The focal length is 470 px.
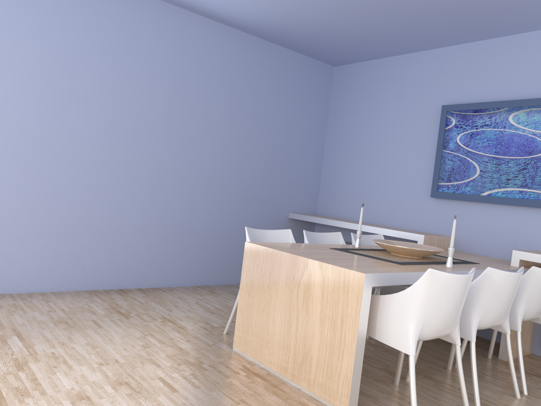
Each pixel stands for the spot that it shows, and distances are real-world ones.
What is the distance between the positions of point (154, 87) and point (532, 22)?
3.31 metres

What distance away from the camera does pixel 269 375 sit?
273 centimetres

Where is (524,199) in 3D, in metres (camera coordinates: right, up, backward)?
(2.12, 0.03, -3.91)

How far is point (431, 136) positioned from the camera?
4.70 meters

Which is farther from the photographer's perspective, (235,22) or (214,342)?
(235,22)

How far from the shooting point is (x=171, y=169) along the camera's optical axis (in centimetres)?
456

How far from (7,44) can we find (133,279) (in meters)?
2.22

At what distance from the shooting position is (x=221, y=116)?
191 inches

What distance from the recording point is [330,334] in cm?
244

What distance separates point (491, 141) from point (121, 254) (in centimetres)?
349

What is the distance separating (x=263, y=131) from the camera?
5.22m

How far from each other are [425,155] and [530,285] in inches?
79.8

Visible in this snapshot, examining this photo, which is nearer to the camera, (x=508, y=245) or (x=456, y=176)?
(x=508, y=245)

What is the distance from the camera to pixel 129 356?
276 centimetres

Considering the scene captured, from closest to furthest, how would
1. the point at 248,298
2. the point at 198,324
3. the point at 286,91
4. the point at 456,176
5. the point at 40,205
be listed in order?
the point at 248,298 < the point at 198,324 < the point at 40,205 < the point at 456,176 < the point at 286,91

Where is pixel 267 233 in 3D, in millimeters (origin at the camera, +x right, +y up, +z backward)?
(-22, -234, -3553)

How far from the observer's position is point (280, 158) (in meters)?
5.42

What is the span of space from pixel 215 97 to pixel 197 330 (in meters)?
2.44

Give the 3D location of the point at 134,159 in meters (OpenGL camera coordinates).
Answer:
(-1.25, 0.40, -4.32)

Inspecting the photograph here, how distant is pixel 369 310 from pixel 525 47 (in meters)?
3.02

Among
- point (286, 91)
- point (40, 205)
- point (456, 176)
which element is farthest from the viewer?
point (286, 91)

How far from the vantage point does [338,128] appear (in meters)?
5.69

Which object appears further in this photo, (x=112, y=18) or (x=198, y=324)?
(x=112, y=18)
